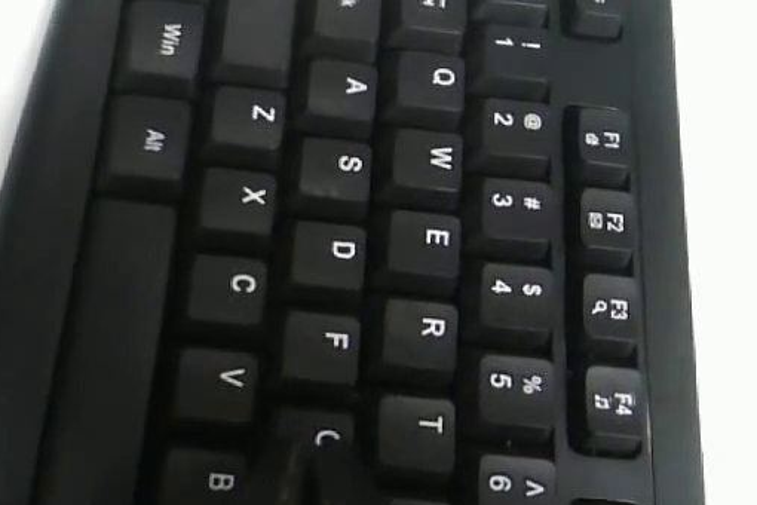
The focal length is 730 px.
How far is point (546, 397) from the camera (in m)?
0.139
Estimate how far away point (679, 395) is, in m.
0.145
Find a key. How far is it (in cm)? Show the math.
Position in the image: (147, 129)
Edges: (137, 197), (151, 98)
Size in the image = sqrt((151 - 137)^2 + (197 - 98)^2) = 100 px
True size: about 2.1 cm
Depth = focal length * true size / size in the image = 730 * 2.1 / 100 = 15.3 cm
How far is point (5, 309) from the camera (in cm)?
14.0
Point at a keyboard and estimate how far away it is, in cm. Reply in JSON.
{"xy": [382, 226], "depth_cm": 14.8}
